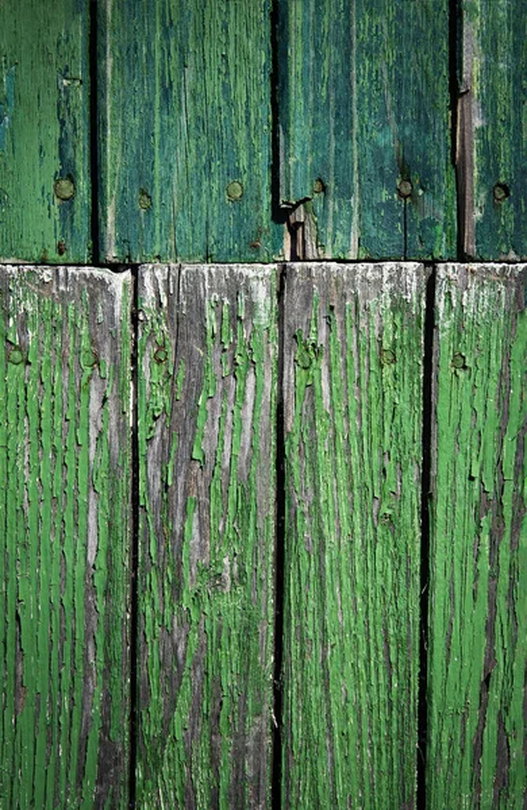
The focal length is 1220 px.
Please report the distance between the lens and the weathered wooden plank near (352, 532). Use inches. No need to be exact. 34 inches
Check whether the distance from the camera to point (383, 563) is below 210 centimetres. Yes
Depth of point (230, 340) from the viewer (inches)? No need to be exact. 33 inches
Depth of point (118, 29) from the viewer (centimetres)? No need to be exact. 85 centimetres
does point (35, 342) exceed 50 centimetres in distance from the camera Yes
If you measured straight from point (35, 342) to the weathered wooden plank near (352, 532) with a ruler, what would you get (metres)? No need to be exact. 0.26 metres
